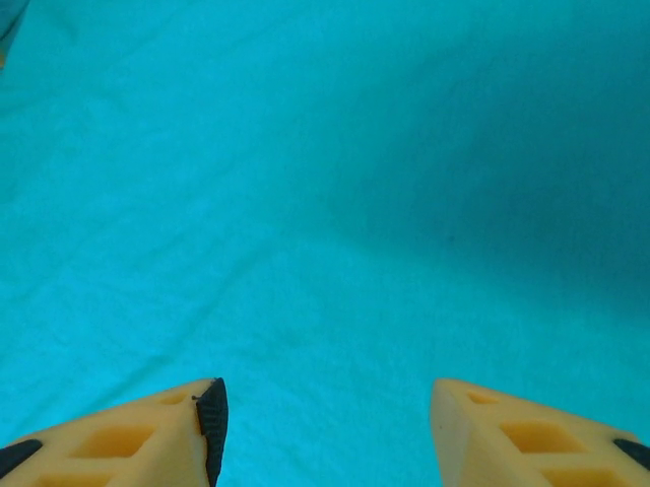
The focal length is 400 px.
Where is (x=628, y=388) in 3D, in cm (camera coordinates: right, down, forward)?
(10.7, 5.0, 14.0)

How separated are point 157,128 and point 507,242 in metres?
0.21

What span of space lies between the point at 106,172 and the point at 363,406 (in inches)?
8.45

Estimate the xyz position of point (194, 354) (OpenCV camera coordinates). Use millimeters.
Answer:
(-71, 58, 215)

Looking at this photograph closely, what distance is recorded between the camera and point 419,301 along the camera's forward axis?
17.1 cm

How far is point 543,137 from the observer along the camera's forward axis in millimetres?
158

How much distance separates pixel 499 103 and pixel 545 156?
0.03m

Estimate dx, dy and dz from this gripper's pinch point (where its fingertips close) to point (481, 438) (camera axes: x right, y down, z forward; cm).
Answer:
(2.5, -0.4, -2.9)

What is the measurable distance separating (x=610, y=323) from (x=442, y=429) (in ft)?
0.33

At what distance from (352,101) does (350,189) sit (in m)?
0.04

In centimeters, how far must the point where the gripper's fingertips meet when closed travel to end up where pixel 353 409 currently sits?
9.4

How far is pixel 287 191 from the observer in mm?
202

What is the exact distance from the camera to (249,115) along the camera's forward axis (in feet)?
0.71

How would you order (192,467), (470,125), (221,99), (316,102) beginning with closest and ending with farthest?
(192,467)
(470,125)
(316,102)
(221,99)

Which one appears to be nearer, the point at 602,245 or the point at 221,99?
the point at 602,245

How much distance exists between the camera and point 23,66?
30.8 cm

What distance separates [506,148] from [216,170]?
146mm

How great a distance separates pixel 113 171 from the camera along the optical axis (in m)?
0.26

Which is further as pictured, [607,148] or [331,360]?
[331,360]

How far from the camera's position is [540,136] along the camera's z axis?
0.16 meters

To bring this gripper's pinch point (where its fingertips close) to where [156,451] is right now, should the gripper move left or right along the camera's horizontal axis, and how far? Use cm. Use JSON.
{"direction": "left", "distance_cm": 2.7}

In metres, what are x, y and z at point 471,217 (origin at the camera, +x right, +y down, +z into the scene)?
(0.061, -0.013, 0.166)

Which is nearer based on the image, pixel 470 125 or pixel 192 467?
pixel 192 467

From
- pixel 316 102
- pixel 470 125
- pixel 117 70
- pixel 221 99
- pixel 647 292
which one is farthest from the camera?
pixel 117 70

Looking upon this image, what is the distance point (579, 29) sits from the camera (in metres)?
0.16

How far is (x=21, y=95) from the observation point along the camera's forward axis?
30.6cm

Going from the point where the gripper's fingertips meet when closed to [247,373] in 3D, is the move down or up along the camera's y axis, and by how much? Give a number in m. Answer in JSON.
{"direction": "down", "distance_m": 0.028}
